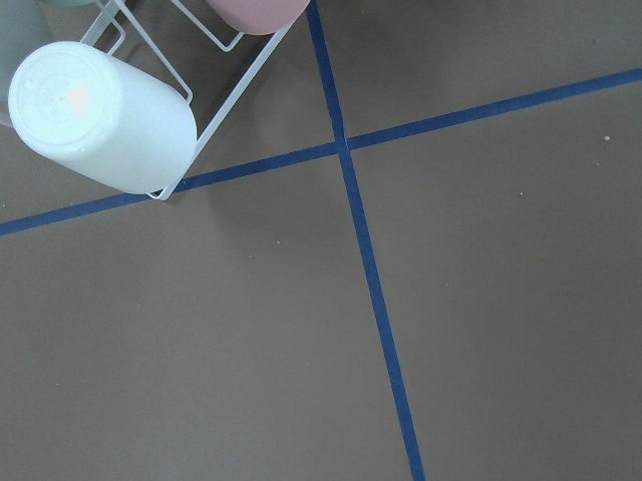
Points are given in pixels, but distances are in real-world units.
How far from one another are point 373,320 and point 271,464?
144 mm

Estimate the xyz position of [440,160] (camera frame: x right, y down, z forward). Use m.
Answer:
(0.094, -0.065, 0.366)

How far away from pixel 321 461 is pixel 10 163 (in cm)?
36.0

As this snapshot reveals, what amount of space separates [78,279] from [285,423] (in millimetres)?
210

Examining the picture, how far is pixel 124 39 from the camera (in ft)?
1.261

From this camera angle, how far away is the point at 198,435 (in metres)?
0.383

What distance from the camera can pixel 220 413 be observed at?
1.253 ft

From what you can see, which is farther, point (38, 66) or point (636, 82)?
point (636, 82)

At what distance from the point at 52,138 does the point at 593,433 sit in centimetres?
41.3

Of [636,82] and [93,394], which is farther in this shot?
[93,394]

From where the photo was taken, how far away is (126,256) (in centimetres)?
38.8

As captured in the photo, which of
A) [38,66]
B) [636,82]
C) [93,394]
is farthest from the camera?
[93,394]

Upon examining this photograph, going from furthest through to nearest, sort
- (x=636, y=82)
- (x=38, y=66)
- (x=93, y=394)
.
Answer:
(x=93, y=394), (x=636, y=82), (x=38, y=66)

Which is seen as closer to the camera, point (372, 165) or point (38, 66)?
point (38, 66)

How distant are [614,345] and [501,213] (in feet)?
0.433

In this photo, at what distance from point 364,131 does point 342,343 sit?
170 mm

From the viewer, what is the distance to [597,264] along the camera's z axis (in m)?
0.357

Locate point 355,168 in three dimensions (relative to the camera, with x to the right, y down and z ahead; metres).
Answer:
(0.027, -0.059, 0.372)

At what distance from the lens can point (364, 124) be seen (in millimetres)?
371

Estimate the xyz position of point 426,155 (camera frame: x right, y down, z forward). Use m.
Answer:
(0.083, -0.069, 0.367)

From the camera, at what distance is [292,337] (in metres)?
0.377

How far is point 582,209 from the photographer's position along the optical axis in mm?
358

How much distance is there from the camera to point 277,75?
0.377 meters
